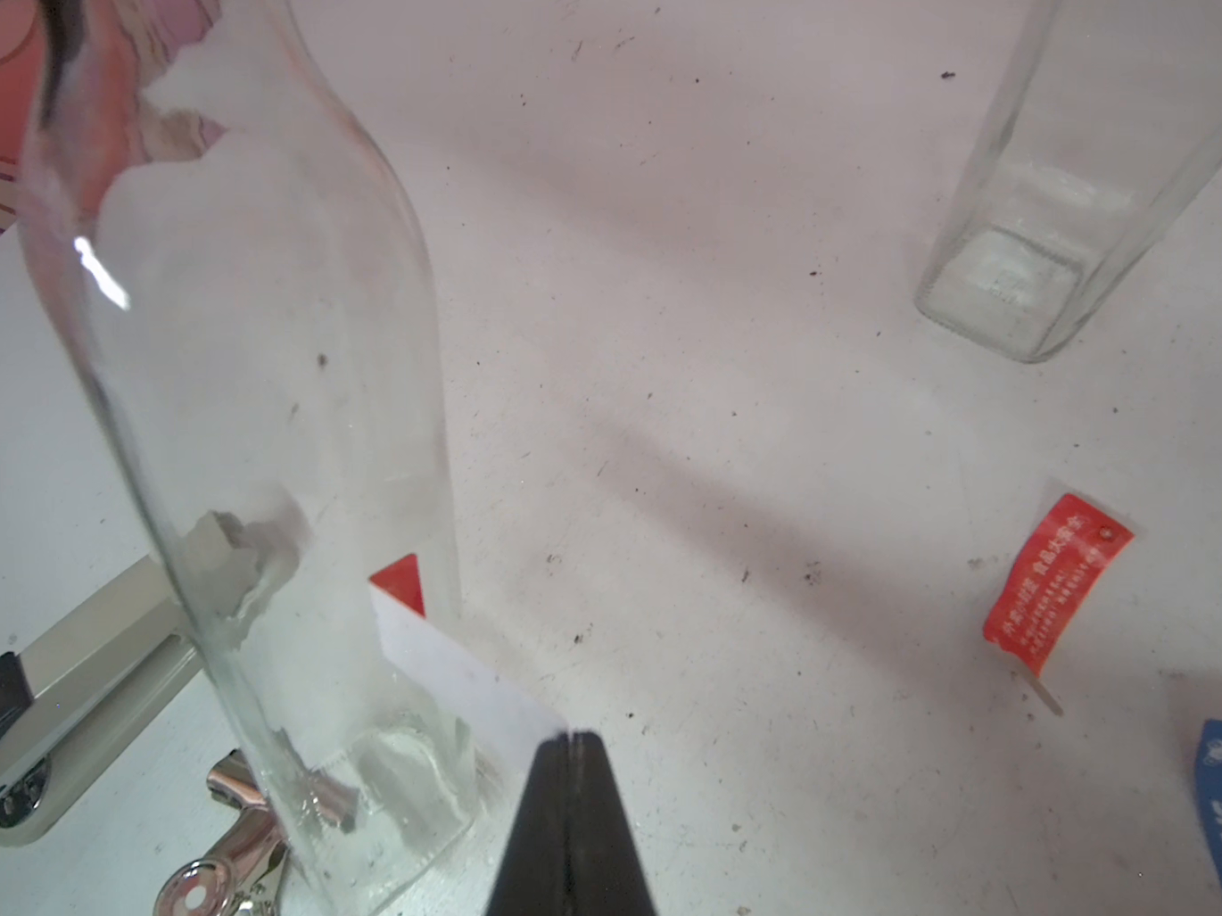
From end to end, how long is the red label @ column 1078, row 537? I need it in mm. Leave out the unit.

54

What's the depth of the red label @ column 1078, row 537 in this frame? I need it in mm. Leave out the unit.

199

